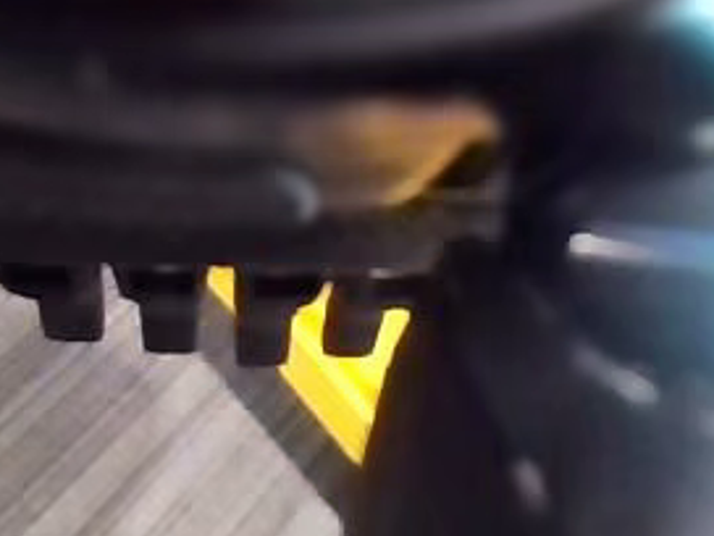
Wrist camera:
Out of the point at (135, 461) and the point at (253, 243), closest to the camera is the point at (253, 243).
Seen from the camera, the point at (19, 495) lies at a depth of 22 inches.
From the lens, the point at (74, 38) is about 2 inches away.
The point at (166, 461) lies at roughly 25 inches from the camera.
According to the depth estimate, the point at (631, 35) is 2 inches from the camera.
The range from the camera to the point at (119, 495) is 24 inches.
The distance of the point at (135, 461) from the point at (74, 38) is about 24 inches.
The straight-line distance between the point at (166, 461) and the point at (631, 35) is 25 inches.
